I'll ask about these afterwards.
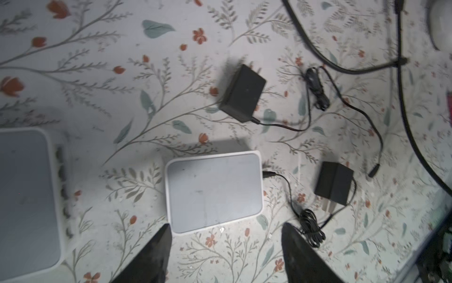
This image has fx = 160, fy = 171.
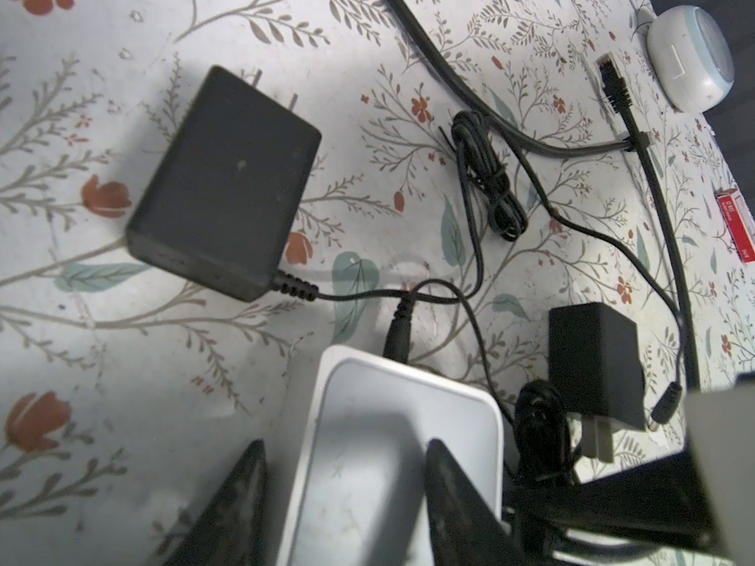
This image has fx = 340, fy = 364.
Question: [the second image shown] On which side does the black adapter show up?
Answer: left

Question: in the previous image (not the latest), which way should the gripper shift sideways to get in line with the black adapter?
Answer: right

